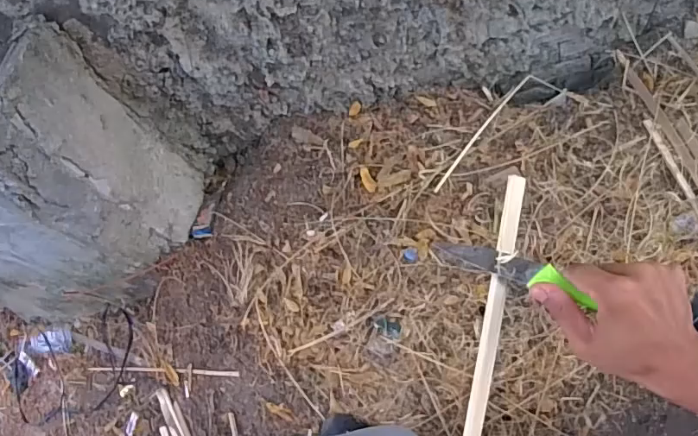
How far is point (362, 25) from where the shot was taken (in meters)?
0.922

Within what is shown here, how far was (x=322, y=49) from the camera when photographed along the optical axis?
96.5 centimetres

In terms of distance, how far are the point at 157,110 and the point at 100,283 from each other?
0.401 metres

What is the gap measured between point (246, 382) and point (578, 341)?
0.767m

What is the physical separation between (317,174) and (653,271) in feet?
2.589

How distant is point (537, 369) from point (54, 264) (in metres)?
0.983

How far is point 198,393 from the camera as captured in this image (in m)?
1.026

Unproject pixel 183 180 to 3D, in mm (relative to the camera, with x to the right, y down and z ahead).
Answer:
(-370, -77, 1143)

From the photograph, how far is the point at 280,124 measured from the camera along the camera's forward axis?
111.0 cm

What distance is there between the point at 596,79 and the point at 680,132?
0.940 feet

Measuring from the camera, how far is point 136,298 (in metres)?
1.162

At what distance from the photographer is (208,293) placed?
1.064 m

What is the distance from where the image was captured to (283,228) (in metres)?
1.048

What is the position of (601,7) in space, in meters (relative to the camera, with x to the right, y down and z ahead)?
(0.475, -0.407, 0.885)

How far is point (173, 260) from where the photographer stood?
1.088 meters

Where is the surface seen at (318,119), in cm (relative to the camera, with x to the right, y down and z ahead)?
(-6.5, -20.2, 109.5)

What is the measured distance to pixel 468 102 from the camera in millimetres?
1039
